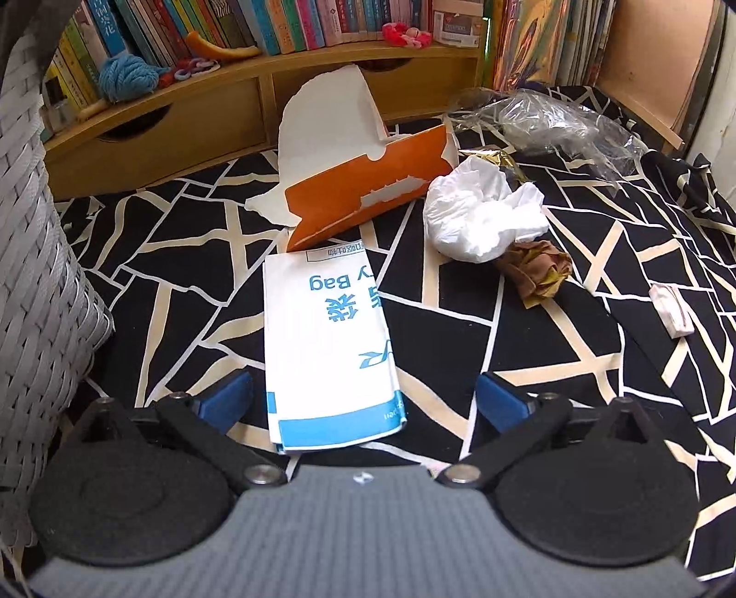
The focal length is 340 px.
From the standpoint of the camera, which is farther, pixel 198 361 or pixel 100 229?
pixel 100 229

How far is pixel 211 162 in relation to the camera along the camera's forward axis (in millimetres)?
265

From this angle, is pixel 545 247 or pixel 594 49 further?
pixel 594 49

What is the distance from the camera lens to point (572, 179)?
0.863ft

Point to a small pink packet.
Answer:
(671,311)

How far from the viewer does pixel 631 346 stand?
0.506 ft

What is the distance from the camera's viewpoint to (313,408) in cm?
14.3

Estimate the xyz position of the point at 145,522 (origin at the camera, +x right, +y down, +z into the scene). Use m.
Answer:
(-0.035, 0.036, 0.037)

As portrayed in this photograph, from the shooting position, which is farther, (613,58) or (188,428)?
(613,58)

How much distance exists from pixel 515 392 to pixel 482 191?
0.407ft

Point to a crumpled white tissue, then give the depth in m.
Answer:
(478, 221), 0.173 m

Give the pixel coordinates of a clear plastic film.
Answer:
(560,120)

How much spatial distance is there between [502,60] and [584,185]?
0.171 m

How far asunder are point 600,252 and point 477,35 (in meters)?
0.256

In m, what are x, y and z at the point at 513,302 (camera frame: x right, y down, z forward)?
(0.081, 0.004, 0.176)

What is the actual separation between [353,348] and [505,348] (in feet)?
0.247

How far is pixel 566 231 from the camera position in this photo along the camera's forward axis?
0.215 m

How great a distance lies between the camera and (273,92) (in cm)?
25.1

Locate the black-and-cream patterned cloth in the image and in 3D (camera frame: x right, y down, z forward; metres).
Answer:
(528, 350), at (0.082, 0.028, 0.158)

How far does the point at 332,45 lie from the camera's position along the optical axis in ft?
0.864

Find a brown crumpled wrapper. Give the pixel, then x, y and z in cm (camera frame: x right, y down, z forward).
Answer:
(535,272), at (9.5, -1.3, 17.4)

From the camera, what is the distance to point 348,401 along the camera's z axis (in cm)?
14.5
